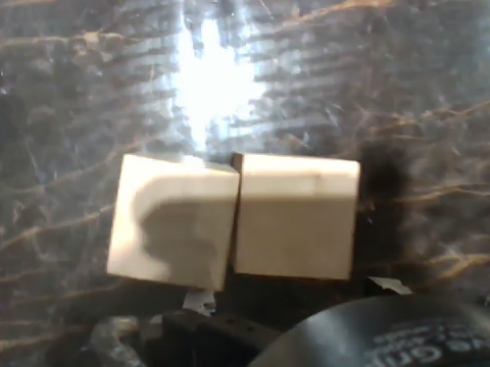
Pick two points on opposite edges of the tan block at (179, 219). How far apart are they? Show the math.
Physical span ≈ 4.7 cm
Endpoints: (116, 210), (231, 228)
Span in the image = sqrt((231 - 116)^2 + (228 - 210)^2) = 116 px
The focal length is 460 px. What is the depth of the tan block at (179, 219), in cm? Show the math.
Depth = focal length * physical span / span in the image = 460 * 4.7 / 116 = 18.6 cm
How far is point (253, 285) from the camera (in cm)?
23.9
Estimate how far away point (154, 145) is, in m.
0.23
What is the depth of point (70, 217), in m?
0.23
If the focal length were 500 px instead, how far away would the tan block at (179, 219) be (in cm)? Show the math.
Depth = focal length * physical span / span in the image = 500 * 4.7 / 116 = 20.3 cm
